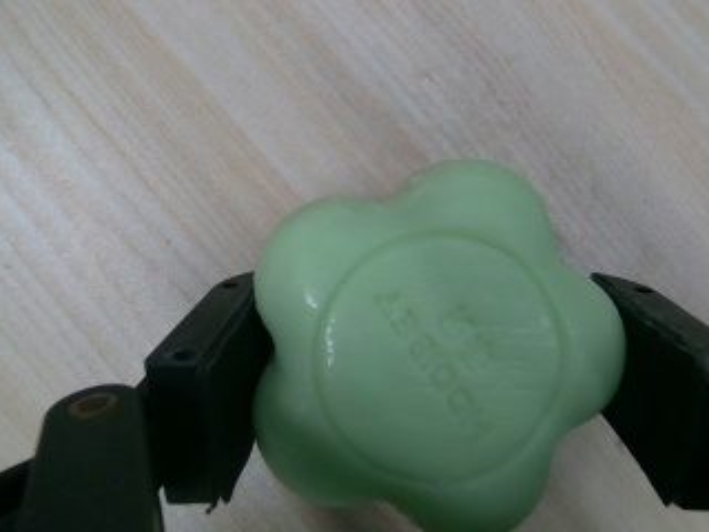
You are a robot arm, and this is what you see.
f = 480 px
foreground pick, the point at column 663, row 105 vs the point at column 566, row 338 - The point at column 566, row 338
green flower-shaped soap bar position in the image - column 433, row 342
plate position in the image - Plate not found
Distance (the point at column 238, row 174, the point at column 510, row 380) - 74 mm
